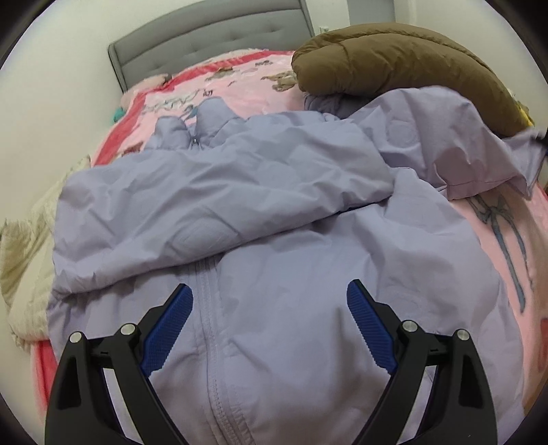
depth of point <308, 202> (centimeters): 19
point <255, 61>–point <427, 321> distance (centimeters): 122
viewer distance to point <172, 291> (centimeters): 17
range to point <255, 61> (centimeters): 84
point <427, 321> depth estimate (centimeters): 11
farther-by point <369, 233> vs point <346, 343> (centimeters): 5
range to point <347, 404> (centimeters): 10
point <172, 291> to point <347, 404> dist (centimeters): 17
